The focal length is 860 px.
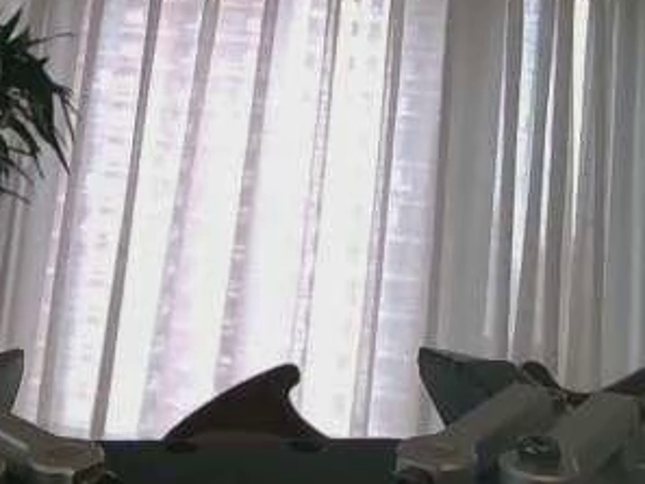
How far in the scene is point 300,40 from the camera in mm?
2660

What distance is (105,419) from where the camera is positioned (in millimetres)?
2515

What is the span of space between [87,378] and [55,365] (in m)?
0.108

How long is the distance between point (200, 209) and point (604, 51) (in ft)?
4.325

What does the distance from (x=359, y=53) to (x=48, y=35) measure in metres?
0.971

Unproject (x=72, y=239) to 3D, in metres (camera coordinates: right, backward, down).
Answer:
(-0.765, -2.572, -0.005)

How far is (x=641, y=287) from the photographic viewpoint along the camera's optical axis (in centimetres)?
268.5

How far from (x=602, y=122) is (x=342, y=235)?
2.795 ft

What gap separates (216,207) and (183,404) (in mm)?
593

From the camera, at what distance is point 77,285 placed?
8.404 ft

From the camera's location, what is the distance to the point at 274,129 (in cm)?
263.1

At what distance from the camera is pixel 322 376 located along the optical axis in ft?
8.481

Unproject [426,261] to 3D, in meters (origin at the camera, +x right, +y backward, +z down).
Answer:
(0.298, -2.633, 0.052)

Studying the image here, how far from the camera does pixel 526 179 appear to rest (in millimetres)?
2679

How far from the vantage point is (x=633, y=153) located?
8.918 feet

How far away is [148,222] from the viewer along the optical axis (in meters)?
2.589

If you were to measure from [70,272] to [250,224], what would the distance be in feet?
1.871

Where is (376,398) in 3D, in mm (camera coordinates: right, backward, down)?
(147, -2590, 447)
